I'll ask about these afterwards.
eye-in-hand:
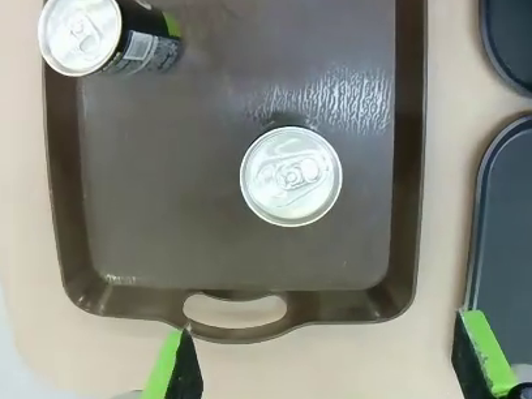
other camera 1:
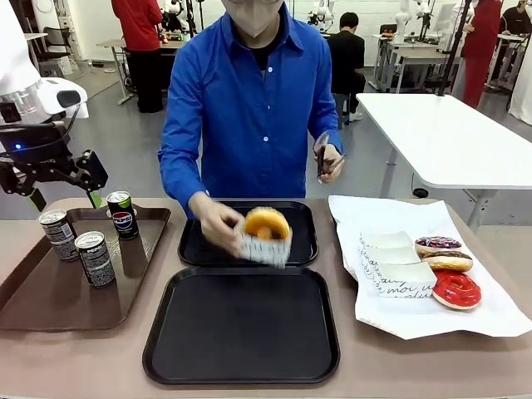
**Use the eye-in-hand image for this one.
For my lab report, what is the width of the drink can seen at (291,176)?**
2.0 inches

